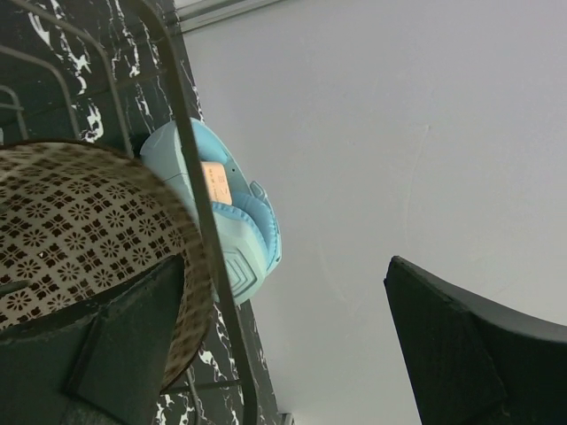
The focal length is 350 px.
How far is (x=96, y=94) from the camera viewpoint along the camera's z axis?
29.9cm

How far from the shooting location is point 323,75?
0.54m

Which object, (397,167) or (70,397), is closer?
(70,397)

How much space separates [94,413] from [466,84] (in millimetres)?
589

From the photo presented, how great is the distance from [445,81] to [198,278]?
1.655 ft

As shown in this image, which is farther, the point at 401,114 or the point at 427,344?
the point at 401,114

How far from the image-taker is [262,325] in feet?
2.07

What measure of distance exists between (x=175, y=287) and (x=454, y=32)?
557mm

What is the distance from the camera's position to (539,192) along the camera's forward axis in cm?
52.3

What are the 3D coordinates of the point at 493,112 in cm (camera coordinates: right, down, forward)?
(31.0, -15.7, 51.5)

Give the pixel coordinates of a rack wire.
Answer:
(193, 176)

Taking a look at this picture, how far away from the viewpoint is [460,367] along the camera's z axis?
0.275ft

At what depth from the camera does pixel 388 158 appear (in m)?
0.55

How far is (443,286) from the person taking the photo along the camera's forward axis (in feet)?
0.33

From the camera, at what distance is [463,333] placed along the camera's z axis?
8.2 centimetres

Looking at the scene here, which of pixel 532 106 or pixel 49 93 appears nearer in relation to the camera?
pixel 49 93

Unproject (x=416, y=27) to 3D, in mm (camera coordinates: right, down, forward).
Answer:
(193, -282, 512)

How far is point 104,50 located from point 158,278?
0.30 m
